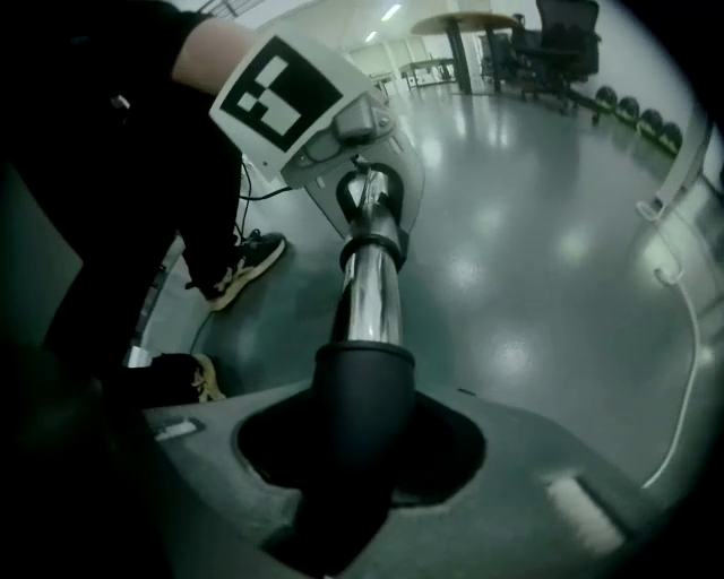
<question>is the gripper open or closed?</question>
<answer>can't tell, no jaws visible</answer>
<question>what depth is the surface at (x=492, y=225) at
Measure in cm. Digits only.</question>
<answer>30.1</answer>
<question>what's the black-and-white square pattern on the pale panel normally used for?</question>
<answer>visual tracking / pose estimation</answer>
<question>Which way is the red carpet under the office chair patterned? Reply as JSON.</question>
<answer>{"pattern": null, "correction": "there's no red carpet under the chair, the floor is smooth, shiny and grey-green"}</answer>
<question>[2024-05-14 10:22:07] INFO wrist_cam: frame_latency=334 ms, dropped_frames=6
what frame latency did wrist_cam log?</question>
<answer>334 ms</answer>
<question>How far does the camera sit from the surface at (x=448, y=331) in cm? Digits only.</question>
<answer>23.8</answer>
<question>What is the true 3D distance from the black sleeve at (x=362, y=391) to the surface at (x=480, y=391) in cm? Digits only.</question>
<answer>21.3</answer>
